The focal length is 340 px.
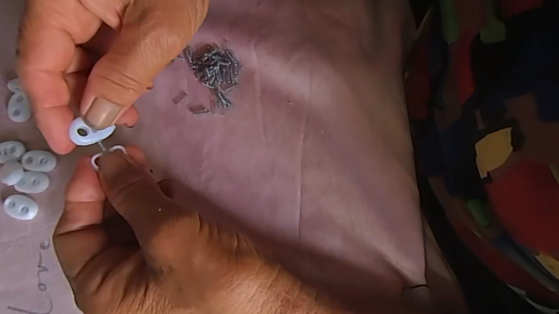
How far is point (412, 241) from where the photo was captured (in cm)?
22.5

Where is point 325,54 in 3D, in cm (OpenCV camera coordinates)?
(3.4, -7.6, 25.0)

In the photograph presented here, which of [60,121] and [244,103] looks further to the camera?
[244,103]

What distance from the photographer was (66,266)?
0.16 metres

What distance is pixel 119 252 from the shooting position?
6.72 inches

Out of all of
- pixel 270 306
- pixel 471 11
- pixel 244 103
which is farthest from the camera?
pixel 244 103

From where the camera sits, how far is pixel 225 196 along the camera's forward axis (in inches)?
9.48

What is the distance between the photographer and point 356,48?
25.2 centimetres

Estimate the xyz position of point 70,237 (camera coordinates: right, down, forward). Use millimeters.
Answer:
(-103, 40, 168)

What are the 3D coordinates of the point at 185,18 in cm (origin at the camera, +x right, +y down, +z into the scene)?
(-4.8, -7.1, 17.6)

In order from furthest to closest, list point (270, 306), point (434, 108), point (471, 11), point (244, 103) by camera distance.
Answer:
1. point (244, 103)
2. point (434, 108)
3. point (471, 11)
4. point (270, 306)

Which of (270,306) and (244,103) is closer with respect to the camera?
(270,306)

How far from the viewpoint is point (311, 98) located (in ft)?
0.83

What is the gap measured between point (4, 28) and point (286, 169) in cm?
24.7

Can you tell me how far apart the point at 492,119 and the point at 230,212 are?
0.557 ft

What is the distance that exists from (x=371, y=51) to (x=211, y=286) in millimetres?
199

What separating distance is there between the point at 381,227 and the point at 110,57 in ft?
0.62

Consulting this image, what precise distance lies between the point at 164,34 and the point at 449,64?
6.66 inches

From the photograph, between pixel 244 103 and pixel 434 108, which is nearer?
pixel 434 108

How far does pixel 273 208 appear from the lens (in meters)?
0.24

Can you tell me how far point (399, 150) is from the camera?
24.0 cm

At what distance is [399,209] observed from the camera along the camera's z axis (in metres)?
0.23

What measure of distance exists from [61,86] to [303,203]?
0.518 ft
